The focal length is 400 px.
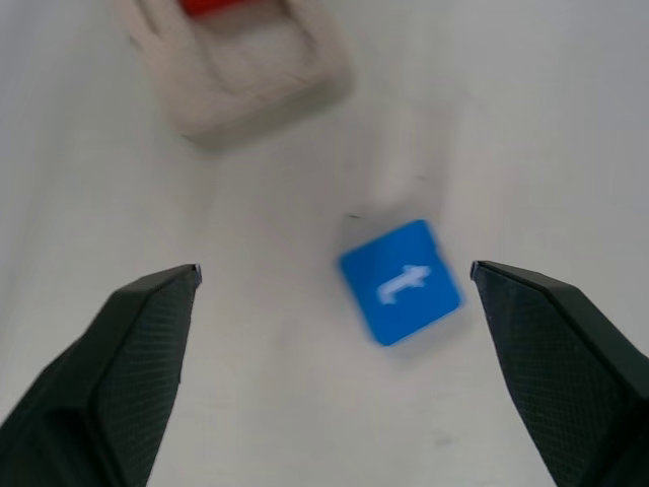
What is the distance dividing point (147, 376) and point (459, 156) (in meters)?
0.141

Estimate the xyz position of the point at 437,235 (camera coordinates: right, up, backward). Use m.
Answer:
(0.047, 0.003, -0.158)

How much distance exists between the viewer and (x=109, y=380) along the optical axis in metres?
0.059

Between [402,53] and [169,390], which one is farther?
[402,53]

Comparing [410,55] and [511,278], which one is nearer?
[511,278]

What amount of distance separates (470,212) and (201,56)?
0.117 meters

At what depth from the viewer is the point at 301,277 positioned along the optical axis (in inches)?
5.92

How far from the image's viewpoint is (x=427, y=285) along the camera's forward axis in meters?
0.136

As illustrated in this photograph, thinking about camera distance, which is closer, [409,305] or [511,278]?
[511,278]

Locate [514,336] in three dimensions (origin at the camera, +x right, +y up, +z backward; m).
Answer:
(0.042, -0.020, -0.085)

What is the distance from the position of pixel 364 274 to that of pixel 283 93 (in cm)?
7.2

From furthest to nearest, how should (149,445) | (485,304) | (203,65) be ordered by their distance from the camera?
(203,65)
(485,304)
(149,445)

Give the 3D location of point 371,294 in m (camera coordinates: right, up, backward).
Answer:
(0.018, -0.018, -0.136)

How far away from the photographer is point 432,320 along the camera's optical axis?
0.443 ft

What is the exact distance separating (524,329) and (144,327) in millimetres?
73

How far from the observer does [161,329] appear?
7.9 cm

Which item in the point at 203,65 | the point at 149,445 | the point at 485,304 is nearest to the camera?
the point at 149,445

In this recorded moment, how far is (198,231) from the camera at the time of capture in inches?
5.82

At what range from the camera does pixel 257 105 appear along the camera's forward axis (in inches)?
5.66

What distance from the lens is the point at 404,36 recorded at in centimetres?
16.5

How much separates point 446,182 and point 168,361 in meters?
0.125

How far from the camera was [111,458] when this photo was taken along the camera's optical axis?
61 mm

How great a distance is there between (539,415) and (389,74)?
135mm
